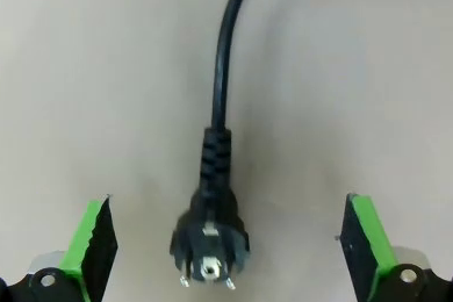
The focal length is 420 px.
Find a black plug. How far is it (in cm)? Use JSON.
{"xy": [210, 238], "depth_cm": 17.6}
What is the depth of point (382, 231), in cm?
11.1
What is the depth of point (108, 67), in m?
0.219
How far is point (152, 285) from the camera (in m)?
0.213
